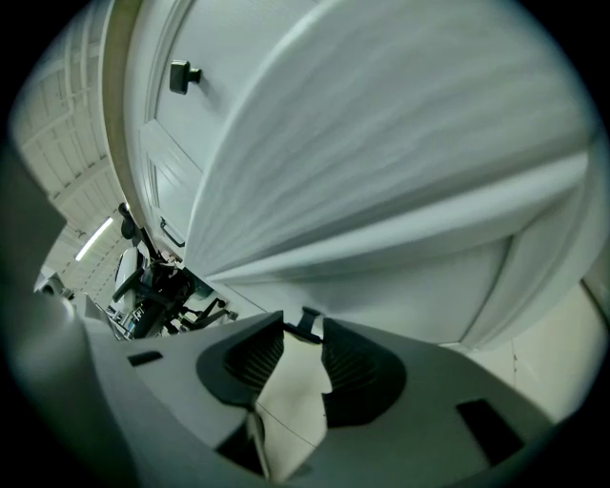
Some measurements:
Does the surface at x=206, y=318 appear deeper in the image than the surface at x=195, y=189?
Yes
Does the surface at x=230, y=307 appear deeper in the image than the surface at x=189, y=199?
Yes
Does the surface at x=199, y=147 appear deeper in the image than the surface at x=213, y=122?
Yes
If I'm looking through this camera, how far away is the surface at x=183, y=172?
154 mm
